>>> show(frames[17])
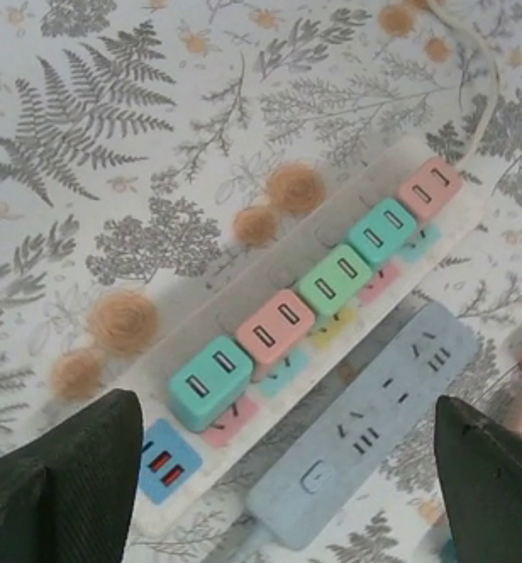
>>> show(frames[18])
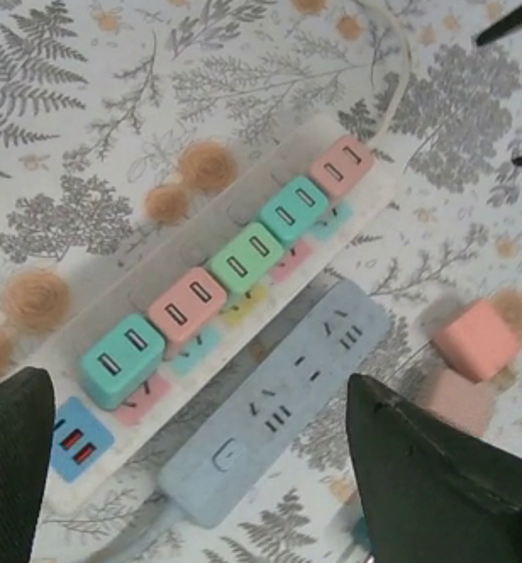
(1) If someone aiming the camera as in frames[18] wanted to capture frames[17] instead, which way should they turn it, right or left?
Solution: left
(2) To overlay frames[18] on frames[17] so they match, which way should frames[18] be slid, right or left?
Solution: right
